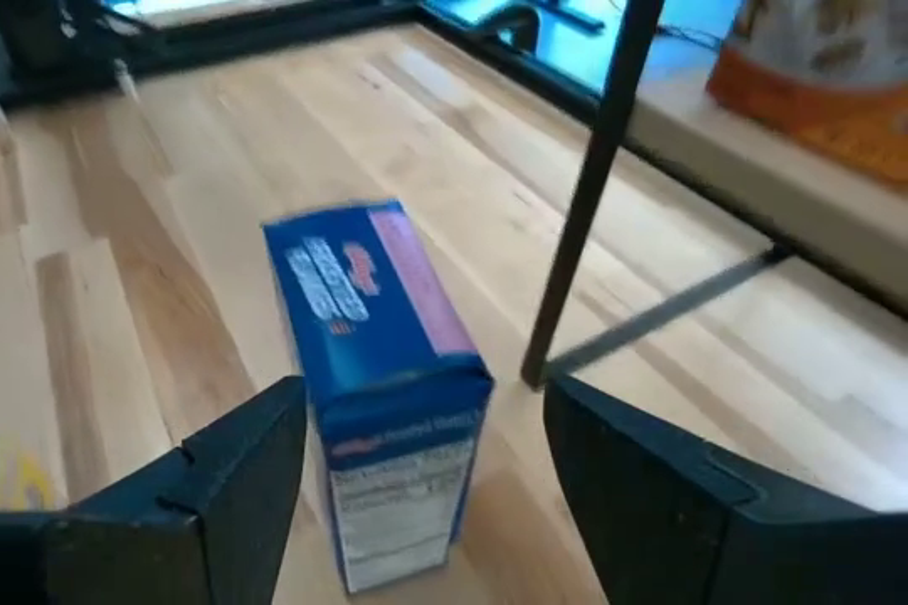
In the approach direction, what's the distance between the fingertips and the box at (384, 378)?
About 0.007 m
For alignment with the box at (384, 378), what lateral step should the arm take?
0.010 m left
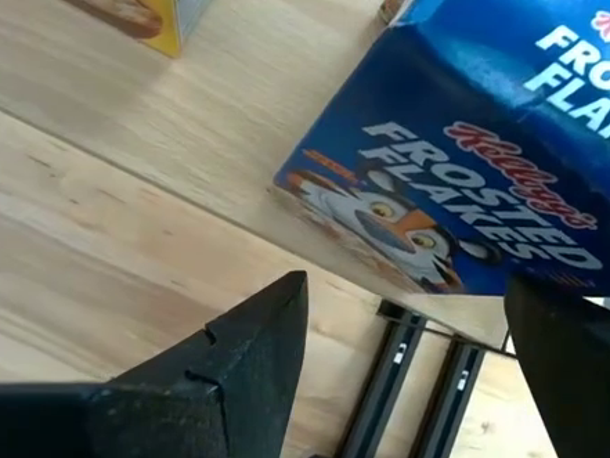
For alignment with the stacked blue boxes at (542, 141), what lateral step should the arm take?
0.012 m right
